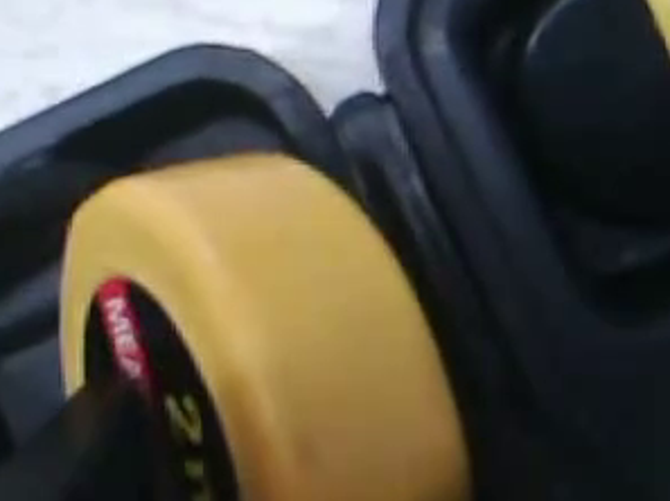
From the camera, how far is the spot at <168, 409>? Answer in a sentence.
The depth of the spot at <168, 409> is 110 millimetres.
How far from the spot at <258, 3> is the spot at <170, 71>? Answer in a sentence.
The real-world distance between the spot at <170, 71> and the spot at <258, 3> is approximately 17 millimetres.
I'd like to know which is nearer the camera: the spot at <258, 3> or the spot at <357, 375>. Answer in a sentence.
Checking the spot at <258, 3> against the spot at <357, 375>, the one with less depth is the spot at <357, 375>.
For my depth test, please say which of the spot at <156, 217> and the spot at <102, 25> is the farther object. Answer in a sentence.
Of the spot at <156, 217> and the spot at <102, 25>, the more remote from the camera is the spot at <102, 25>.
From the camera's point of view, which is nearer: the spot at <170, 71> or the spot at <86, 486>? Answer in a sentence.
Comparing the spot at <170, 71> with the spot at <86, 486>, the nearer to the camera is the spot at <86, 486>.
